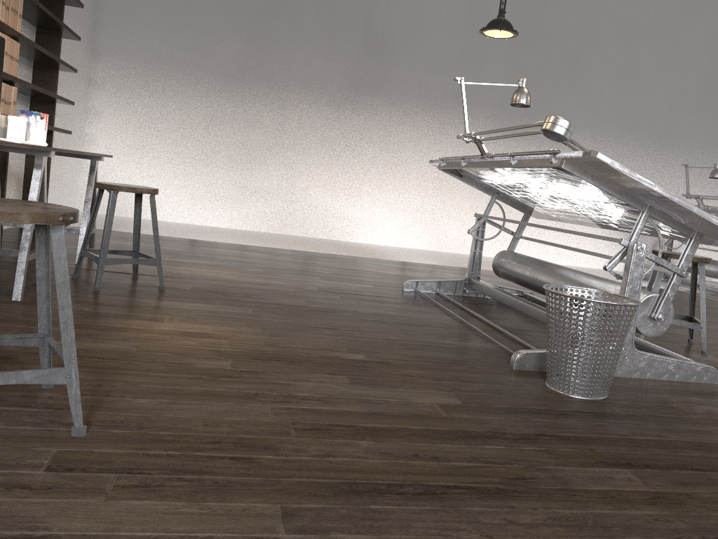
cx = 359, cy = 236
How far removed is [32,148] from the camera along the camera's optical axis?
8.14ft

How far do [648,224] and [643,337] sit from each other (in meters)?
0.78

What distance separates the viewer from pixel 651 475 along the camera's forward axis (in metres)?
1.66

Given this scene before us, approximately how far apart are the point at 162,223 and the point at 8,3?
3.33 m

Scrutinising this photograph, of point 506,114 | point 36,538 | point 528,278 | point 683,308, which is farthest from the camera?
point 506,114

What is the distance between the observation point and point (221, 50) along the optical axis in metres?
7.01

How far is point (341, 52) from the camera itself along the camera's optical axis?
286 inches

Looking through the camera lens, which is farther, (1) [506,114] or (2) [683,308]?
(1) [506,114]

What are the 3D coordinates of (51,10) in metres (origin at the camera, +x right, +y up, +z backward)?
(-2.45, 1.81, -4.95)

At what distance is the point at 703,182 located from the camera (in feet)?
27.5

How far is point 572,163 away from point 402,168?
5.02 m

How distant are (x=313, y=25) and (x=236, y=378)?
5931 mm

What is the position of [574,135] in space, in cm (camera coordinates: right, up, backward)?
(276, 129, -795)

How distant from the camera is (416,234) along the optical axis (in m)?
7.68

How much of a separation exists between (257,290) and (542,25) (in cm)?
583

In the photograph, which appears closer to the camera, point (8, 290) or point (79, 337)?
point (79, 337)

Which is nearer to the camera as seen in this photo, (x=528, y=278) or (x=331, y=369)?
(x=331, y=369)

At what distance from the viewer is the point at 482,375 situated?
2409 millimetres

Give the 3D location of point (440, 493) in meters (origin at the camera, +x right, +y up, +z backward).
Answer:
(0.18, -0.58, -1.40)

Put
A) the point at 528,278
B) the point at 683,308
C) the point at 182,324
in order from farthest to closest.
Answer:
the point at 683,308 → the point at 528,278 → the point at 182,324

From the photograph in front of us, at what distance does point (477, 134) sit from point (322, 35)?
455cm

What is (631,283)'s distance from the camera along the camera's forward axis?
2.61 meters

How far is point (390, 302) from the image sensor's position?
375 cm
